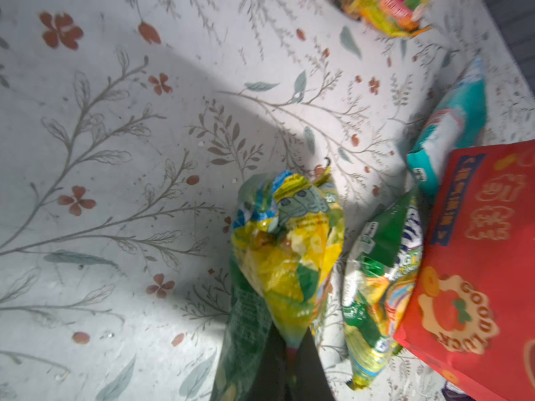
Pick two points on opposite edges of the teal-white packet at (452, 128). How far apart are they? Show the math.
Real span ≈ 13.6 cm
Edge pixels: (417, 180), (485, 82)
Apparent span = sqrt((485 - 417)^2 + (180 - 82)^2) = 119 px
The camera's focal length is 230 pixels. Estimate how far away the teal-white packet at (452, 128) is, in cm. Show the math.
Depth = focal length * real span / apparent span = 230 * 13.6 / 119 = 26.3 cm
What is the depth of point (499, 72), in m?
0.390
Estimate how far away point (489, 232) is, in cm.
18.7
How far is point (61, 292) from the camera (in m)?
0.116
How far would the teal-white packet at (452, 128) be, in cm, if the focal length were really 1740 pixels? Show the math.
Depth = focal length * real span / apparent span = 1740 * 13.6 / 119 = 198.9 cm
